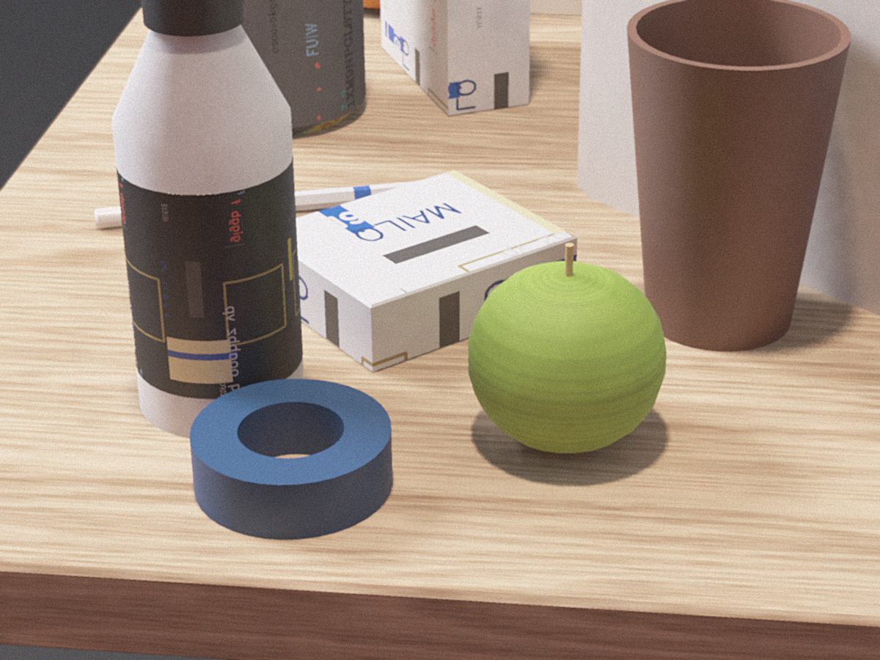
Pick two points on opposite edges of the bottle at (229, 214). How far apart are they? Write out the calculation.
True size ≈ 5.2 cm
Opposite edges: (122, 221), (295, 211)
Size in pixels = √((295 - 122)² + (221 - 211)²) = 173 px
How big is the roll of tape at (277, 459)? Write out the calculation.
True size ≈ 5.9 cm
Opposite edges: (191, 463), (391, 455)
Size in pixels = √((391 - 191)² + (463 - 455)²) = 200 px
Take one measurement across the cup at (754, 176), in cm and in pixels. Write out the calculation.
True size ≈ 6.0 cm
Opposite edges: (636, 176), (821, 176)
Size in pixels = 821 - 636 = 185 px
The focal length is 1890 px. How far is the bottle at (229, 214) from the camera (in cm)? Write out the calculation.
Distance from the camera = focal length · true size / size in pixels = 1890 · 5.2 / 173 = 56.8 cm
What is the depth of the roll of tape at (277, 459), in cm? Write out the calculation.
Distance from the camera = focal length · true size / size in pixels = 1890 · 5.9 / 200 = 55.8 cm
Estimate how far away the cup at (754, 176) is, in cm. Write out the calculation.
Distance from the camera = focal length · true size / size in pixels = 1890 · 6.0 / 185 = 61.3 cm
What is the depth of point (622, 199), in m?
0.738
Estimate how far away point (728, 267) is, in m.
0.622
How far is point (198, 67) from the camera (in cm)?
54.7
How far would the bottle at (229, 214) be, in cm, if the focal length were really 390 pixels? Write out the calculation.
Distance from the camera = focal length · true size / size in pixels = 390 · 5.2 / 173 = 11.7 cm
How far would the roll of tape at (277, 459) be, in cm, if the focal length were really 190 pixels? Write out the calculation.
Distance from the camera = focal length · true size / size in pixels = 190 · 5.9 / 200 = 5.6 cm
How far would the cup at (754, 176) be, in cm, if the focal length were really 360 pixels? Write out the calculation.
Distance from the camera = focal length · true size / size in pixels = 360 · 6.0 / 185 = 11.7 cm
